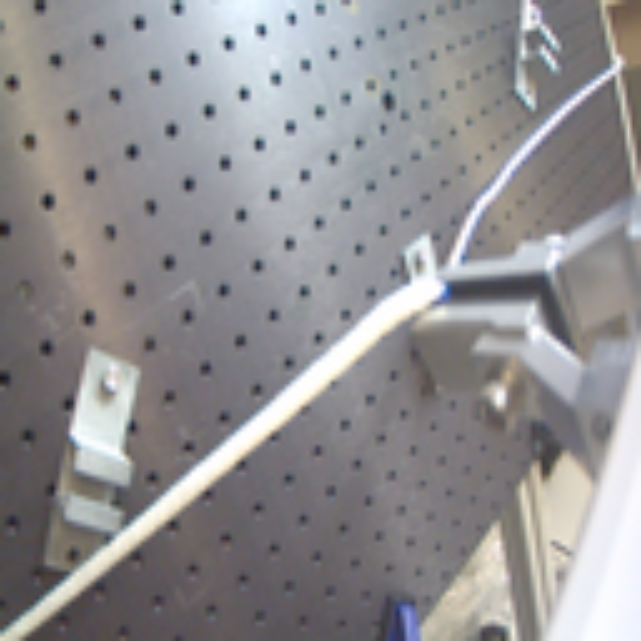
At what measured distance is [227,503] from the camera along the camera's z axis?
0.975 feet

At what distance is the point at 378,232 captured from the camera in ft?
1.19

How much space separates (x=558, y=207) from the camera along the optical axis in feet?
1.69

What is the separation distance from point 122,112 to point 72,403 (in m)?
0.12

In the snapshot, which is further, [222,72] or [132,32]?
[222,72]

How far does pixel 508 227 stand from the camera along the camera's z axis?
17.94 inches

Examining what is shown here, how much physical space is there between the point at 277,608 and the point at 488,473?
0.22m

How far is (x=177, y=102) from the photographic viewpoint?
273 mm

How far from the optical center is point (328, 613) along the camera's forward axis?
1.127ft

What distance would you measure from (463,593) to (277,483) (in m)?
0.43

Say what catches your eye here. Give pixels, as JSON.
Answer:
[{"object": "cable", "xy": [252, 438]}]

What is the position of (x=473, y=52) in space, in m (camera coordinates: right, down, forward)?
(0.129, -0.179, 0.426)

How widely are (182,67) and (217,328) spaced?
113 millimetres

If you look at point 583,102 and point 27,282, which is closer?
point 27,282

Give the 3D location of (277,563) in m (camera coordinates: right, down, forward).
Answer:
(-0.030, 0.113, 0.318)

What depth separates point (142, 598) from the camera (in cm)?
26.6

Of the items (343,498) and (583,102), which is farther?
(583,102)

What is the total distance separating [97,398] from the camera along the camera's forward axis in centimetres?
24.9
